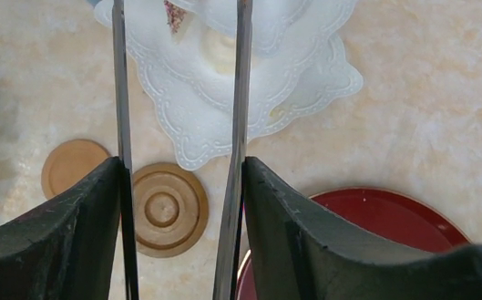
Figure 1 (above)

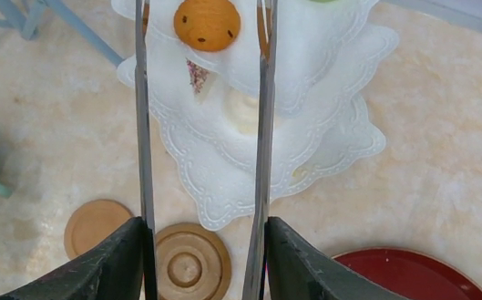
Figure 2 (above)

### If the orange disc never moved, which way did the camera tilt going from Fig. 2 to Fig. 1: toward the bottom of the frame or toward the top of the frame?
toward the bottom of the frame

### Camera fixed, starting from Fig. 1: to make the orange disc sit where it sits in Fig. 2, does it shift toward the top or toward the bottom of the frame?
toward the bottom

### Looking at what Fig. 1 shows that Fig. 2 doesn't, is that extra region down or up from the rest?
down

